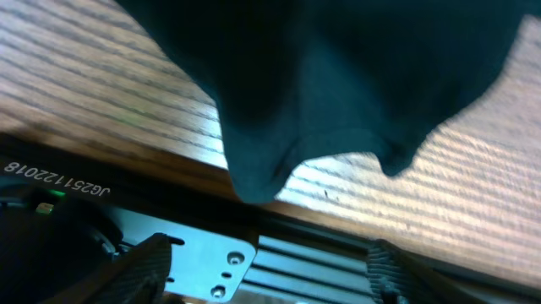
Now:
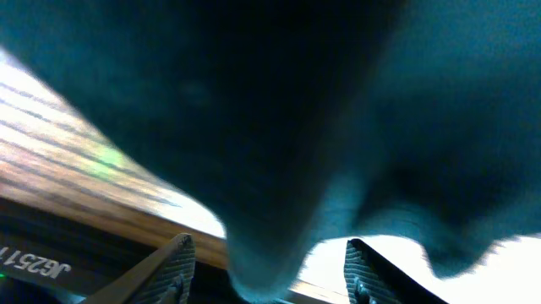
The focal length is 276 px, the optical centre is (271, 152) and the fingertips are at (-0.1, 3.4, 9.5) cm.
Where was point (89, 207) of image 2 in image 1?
[118, 149]
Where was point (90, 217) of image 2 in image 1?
[120, 159]
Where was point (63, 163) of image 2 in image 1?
[98, 111]
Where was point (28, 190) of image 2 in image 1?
[71, 138]
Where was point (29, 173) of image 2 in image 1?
[72, 123]
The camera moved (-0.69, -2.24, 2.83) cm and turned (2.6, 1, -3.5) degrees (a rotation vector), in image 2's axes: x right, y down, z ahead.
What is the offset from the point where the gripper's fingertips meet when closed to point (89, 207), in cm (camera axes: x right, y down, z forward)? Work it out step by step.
In image 1: (118, 149)
Lens distortion: small
With the camera's turn undone = (118, 149) rotated by (-2.6, -1, 3.5) degrees = (112, 152)
Parallax in y = 152 - 207 = -55 px
Pixels from centre = 152 - 152 = 0 px
Depth = (focal length * move down - pixels from centre * move ahead) / parallax = (276 * (-2.24) - 0 * 2.83) / (-55) = (-618.24 - 0) / (-55) = -618.24 / (-55) = 11.2 cm
Right of the camera = (x - centre x) * depth / focal length = (89 - 271) * 11.2 / 276 = -7.4 cm
Down from the camera = (y - centre y) * depth / focal length = (207 - 152) * 11.2 / 276 = 2.2 cm
From the fingertips = (right, down, depth) - fingertips = (-7.4, 2.2, 11.2) - (-0.1, 3.4, 9.5) = (-7.3, -1.2, 1.7) cm
Would closing now pinch that exact spot? no
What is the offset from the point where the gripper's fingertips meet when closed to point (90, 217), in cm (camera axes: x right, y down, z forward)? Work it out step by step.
In image 1: (120, 159)
Lens distortion: small
With the camera's turn undone = (120, 159) rotated by (-2.6, -1, 3.5) degrees = (113, 162)
Parallax in y = 162 - 217 = -55 px
Pixels from centre = 162 - 152 = 10 px
Depth = (focal length * move down - pixels from centre * move ahead) / parallax = (276 * (-2.24) - 10 * 2.83) / (-55) = (-618.24 - 28.3) / (-55) = -646.54 / (-55) = 11.8 cm
Right of the camera = (x - centre x) * depth / focal length = (90 - 271) * 11.8 / 276 = -7.7 cm
Down from the camera = (y - centre y) * depth / focal length = (217 - 152) * 11.8 / 276 = 2.8 cm
From the fingertips = (right, down, depth) - fingertips = (-7.7, 2.8, 11.8) - (-0.1, 3.4, 9.5) = (-7.6, -0.6, 2.3) cm
Would closing now pinch that exact spot? no
